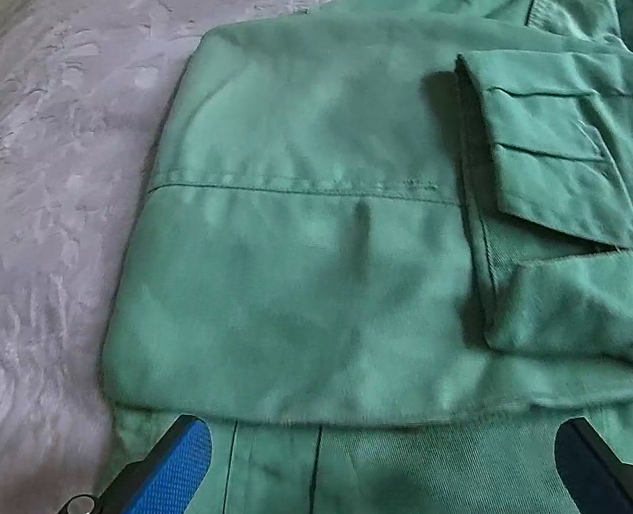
Point (628, 423) sits 0.108 m from the camera.
The distance from the camera to point (212, 411) is 0.144 m.
Going straight from point (525, 506) to point (184, 180) covers 0.192 m.
Measured from the camera, the closer of point (519, 172) and point (184, 180) is point (519, 172).
Point (525, 506) lies at roughly 0.107 m from the camera.
